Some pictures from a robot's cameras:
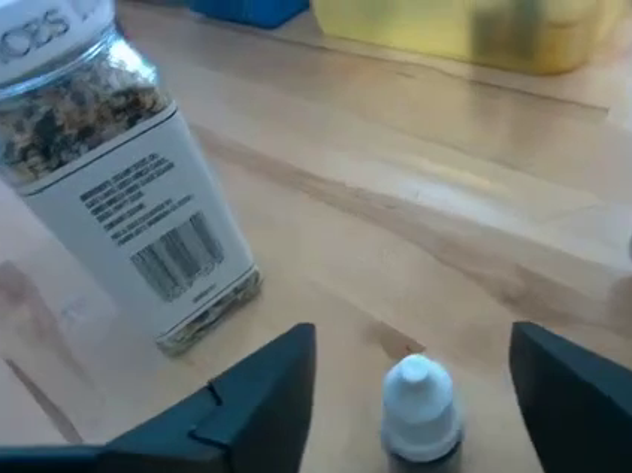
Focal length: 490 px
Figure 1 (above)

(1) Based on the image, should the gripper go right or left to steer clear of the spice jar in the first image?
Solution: Right
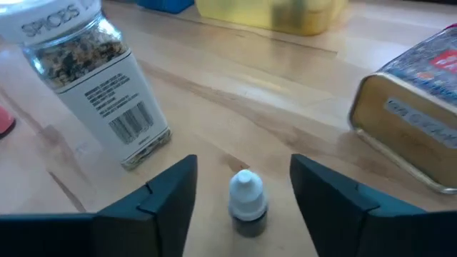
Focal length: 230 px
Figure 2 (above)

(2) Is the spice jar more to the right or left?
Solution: Left
